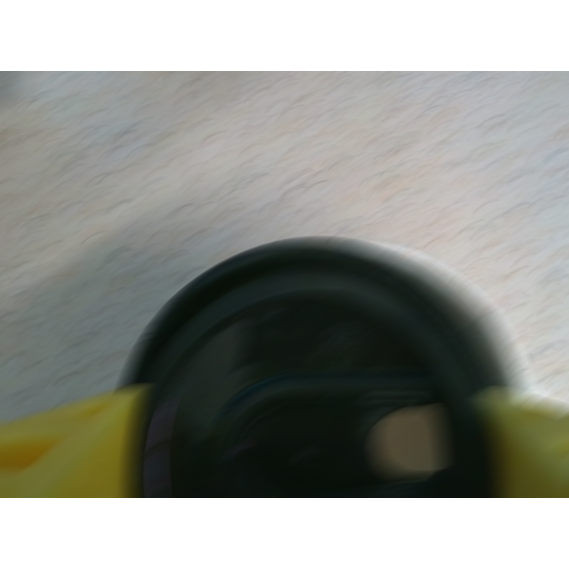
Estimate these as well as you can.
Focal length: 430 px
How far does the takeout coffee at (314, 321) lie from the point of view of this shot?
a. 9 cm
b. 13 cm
a
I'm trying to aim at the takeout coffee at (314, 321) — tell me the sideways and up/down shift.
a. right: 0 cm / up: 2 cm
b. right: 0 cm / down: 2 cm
a
